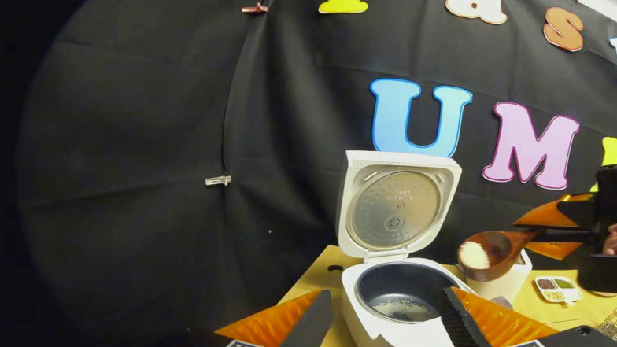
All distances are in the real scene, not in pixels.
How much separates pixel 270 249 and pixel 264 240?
5.2 cm

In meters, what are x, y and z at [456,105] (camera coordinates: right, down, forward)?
(0.445, -0.250, 0.660)

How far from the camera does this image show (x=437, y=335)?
0.233m

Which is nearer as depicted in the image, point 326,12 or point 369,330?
point 369,330

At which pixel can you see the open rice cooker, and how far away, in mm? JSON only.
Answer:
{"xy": [402, 299], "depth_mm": 474}

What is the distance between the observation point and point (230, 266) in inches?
36.30

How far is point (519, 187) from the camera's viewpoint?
60.5cm

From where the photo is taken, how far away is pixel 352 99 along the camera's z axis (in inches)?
30.80

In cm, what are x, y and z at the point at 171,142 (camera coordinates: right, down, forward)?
(-43.5, -10.5, 69.9)

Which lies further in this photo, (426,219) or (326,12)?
(326,12)

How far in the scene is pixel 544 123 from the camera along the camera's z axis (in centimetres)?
53.4

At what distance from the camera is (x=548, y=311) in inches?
12.69

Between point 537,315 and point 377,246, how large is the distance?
49.2 cm

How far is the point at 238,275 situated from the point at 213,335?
987 mm

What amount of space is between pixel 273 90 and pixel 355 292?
0.775m

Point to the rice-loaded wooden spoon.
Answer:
[491, 254]

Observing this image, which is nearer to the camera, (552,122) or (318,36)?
(552,122)

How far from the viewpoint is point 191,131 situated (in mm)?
757

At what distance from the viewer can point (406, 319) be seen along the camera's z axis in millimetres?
407
